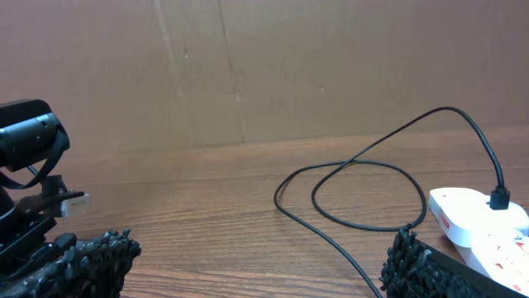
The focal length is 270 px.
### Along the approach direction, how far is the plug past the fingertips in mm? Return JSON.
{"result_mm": 156}

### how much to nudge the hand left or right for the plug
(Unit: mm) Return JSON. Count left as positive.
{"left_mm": -242}

